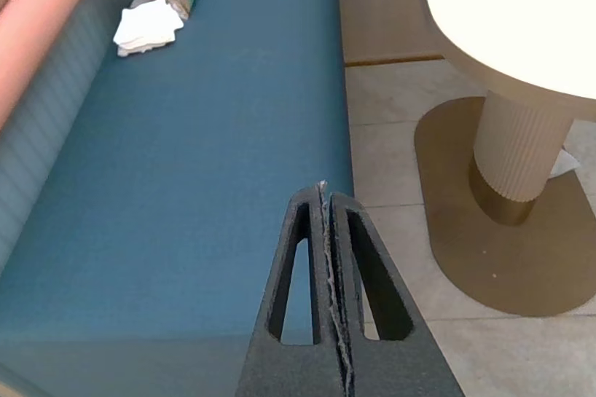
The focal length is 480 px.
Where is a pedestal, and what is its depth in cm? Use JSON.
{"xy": [519, 245], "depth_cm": 117.6}
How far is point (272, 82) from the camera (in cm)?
89.2
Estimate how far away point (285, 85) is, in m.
0.879
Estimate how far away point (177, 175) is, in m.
0.778
